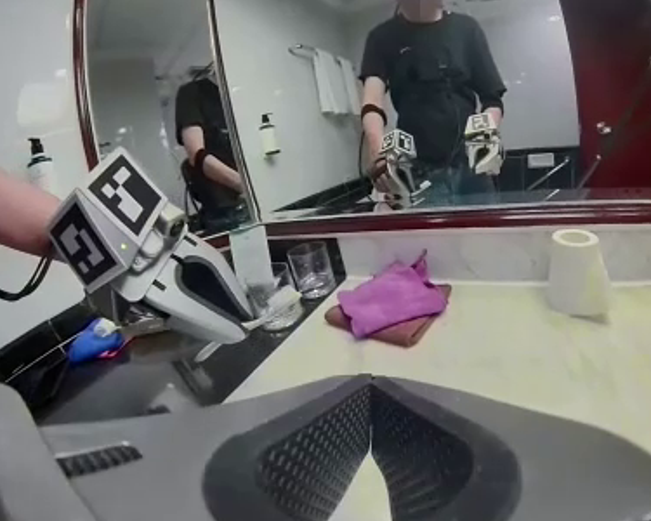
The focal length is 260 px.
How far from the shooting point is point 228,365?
386 mm

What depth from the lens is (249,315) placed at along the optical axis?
0.887ft

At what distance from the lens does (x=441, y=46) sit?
0.726m

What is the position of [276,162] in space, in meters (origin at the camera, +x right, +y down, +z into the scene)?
(-0.219, -0.421, 1.101)

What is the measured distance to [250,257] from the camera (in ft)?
1.954

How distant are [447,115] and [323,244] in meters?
0.761

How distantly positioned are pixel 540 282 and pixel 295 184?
3.530ft

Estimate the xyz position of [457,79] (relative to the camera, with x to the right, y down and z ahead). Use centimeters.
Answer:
(46.9, -68.0, 76.2)

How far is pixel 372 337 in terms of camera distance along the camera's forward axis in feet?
1.164

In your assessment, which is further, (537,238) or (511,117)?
(511,117)

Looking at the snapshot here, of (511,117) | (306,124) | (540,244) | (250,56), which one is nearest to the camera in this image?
(540,244)

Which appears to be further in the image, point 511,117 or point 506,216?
point 511,117

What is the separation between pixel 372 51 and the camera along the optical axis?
857 millimetres

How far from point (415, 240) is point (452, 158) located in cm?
68.9

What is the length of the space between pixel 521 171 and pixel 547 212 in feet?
7.243

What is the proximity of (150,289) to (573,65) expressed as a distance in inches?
76.00

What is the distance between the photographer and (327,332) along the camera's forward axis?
40.3 cm

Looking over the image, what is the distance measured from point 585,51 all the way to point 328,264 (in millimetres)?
1800

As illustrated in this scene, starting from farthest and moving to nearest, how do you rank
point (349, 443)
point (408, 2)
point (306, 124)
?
1. point (306, 124)
2. point (408, 2)
3. point (349, 443)

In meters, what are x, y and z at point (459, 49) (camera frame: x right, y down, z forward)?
(0.464, -0.783, 0.710)

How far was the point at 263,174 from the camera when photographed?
104.2cm

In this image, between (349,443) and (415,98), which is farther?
(415,98)

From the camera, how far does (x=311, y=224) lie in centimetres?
55.2
